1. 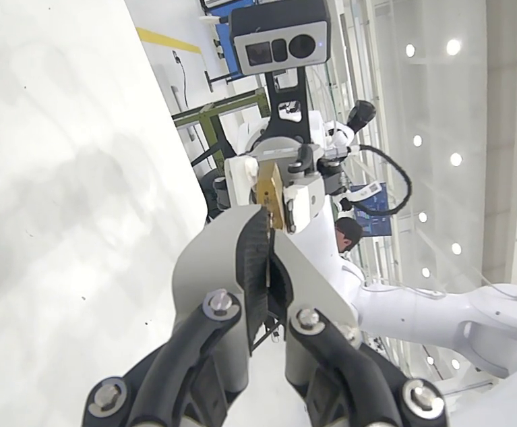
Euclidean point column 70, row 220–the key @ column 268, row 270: 0.224 metres
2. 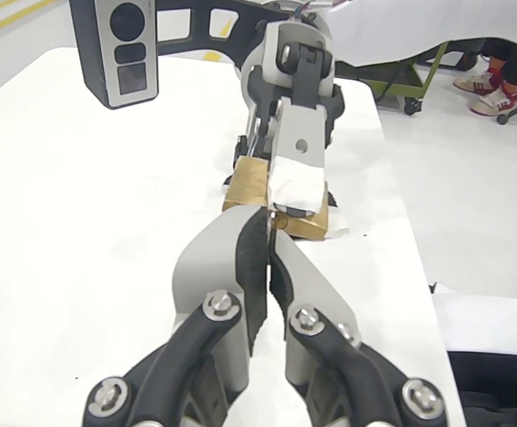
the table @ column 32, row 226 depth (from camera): 0.323 metres
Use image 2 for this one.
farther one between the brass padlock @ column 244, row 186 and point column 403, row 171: point column 403, row 171
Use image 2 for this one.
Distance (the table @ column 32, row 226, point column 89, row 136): 0.156 metres
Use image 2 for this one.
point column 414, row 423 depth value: 0.062 metres
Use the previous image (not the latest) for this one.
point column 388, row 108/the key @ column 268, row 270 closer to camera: the key @ column 268, row 270
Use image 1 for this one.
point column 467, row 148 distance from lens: 4.283 metres
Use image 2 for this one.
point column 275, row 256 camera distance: 0.112 metres
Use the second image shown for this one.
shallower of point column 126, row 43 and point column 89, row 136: point column 126, row 43
